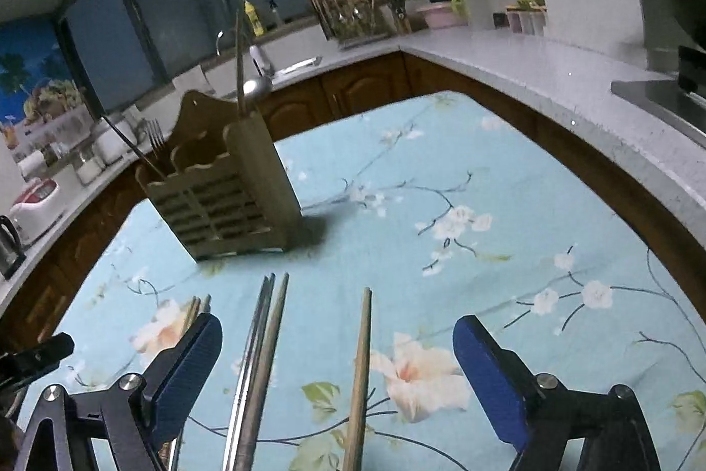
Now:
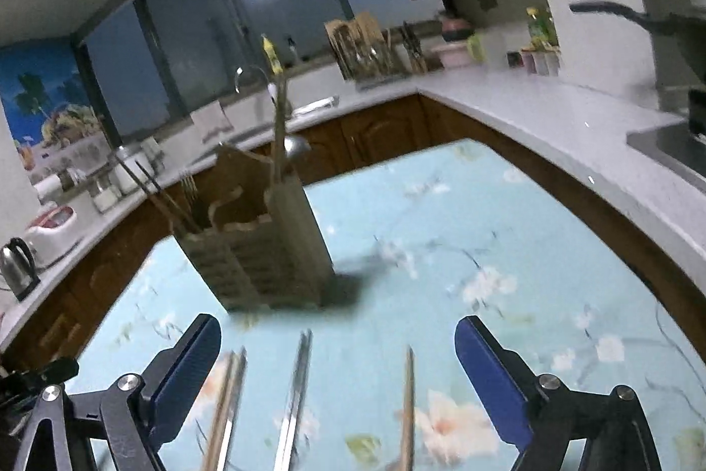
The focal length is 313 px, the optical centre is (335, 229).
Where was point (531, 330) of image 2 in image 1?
[508, 270]
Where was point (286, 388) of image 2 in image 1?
[246, 333]
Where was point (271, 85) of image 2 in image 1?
[253, 47]
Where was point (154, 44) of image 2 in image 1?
[135, 14]
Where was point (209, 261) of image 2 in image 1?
[174, 207]
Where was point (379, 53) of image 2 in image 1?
[362, 13]
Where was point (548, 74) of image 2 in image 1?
[534, 33]
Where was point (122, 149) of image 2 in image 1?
[104, 119]
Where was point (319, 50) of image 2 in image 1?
[302, 12]
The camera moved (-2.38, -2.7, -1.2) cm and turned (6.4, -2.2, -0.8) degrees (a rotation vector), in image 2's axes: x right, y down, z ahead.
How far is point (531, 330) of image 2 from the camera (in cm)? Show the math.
Same point in image 1: (508, 270)
Lens distortion: too large to triangulate
Estimated depth: about 20.6 cm
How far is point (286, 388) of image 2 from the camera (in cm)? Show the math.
Same point in image 1: (246, 333)
Lens distortion: too large to triangulate
Estimated depth: about 24.9 cm
